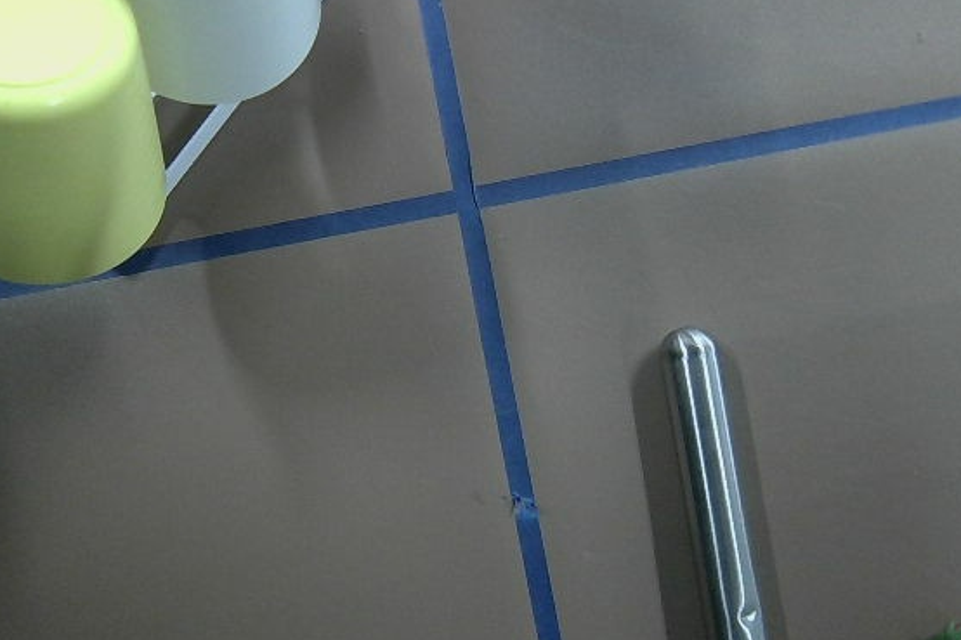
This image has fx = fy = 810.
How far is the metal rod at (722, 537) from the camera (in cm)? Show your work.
Physical size: about 1.9 cm
Opposite edges: (702, 541), (748, 533)
Size in pixels = sqrt((748 - 702)^2 + (541 - 533)^2) = 47 px
Depth = focal length * physical size / size in pixels = 810 * 1.9 / 47 = 32.7 cm
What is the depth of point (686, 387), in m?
0.330
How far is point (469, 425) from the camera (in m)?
0.345
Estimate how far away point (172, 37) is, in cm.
22.9
